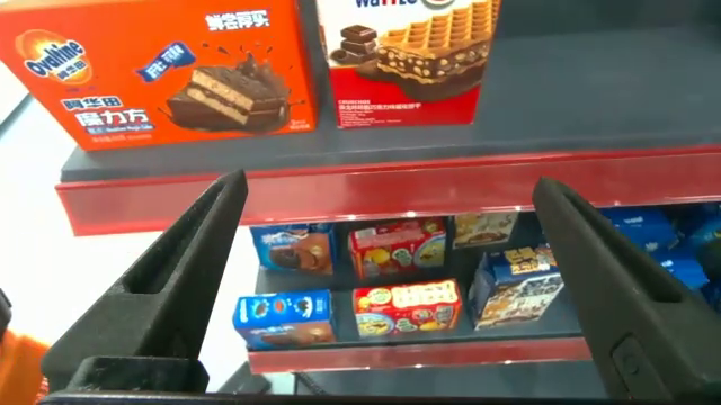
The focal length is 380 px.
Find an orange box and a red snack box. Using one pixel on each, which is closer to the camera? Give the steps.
Orange box: at (151, 72), depth ≈ 20.9 cm
Red snack box: at (403, 308), depth ≈ 50.6 cm
Depths: 20.9 < 50.6
Closer to the camera: orange box
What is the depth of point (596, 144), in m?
0.233
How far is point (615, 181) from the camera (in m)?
0.240
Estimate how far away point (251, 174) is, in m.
0.236
